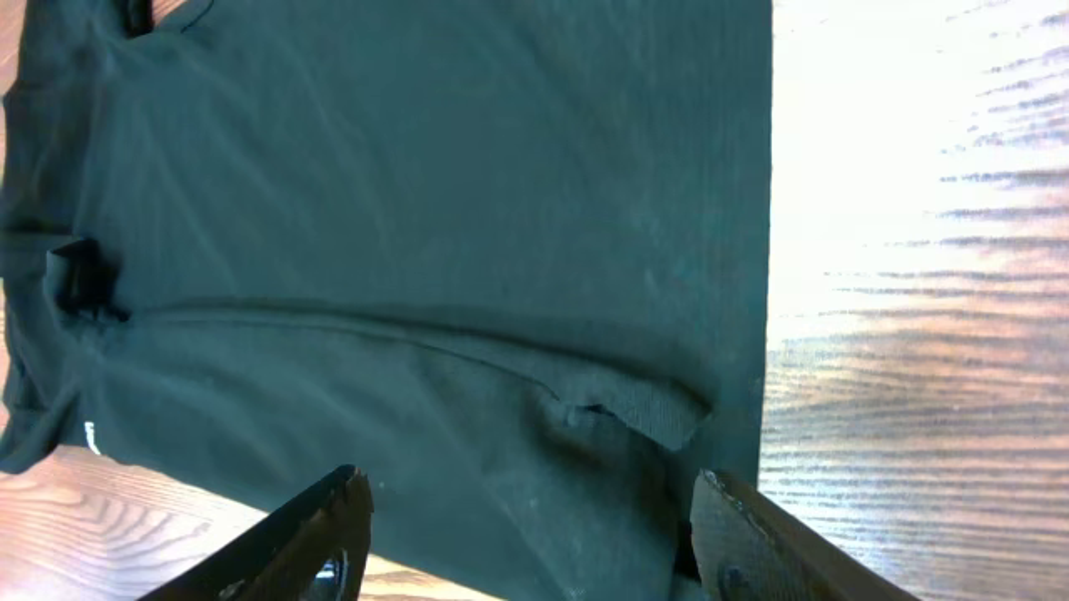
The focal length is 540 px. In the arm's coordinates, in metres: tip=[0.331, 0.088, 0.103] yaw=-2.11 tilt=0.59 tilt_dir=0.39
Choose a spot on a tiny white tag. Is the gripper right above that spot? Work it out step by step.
Tiny white tag: at (91, 426)
Spot straight below the gripper: (679, 371)
Gap right in the image ≈ -0.420 m
Gap up in the image ≈ -0.087 m
Image right, in the arm's axes = (cos(yaw), sin(yaw)) = (cos(-2.11), sin(-2.11)) = (-0.513, -0.858)
Image up, in the arm's axes = (-sin(yaw), cos(yaw)) = (0.858, -0.513)
Move = gap right · image right + gap up · image up = -0.420 · (-0.513, -0.858) + (-0.087) · (0.858, -0.513) = (0.141, 0.405) m
New position = tip + move = (0.331, 0.088) + (0.141, 0.405) = (0.472, 0.493) m
Length of the move = √(0.141² + 0.405²) = 0.429 m
Lined up (within 0.02 m)? 0.429 ≥ 0.02, so no
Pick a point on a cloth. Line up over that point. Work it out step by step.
Cloth: at (385, 217)
Spot straight below the gripper: (679, 371)
Gap right in the image ≈ -0.141 m
Gap up in the image ≈ 0.058 m
Image right, in the arm's axes = (cos(yaw), sin(yaw)) = (cos(-2.11), sin(-2.11)) = (-0.513, -0.858)
Image up, in the arm's axes = (-sin(yaw), cos(yaw)) = (0.858, -0.513)
Move = gap right · image right + gap up · image up = -0.141 · (-0.513, -0.858) + 0.058 · (0.858, -0.513) = (0.122, 0.091) m
New position = tip + move = (0.331, 0.088) + (0.122, 0.091) = (0.453, 0.179) m
Length of the move = √(0.122² + 0.091²) = 0.152 m
Lined up before the move (within 0.02 m)? 0.152 ≥ 0.02, so no
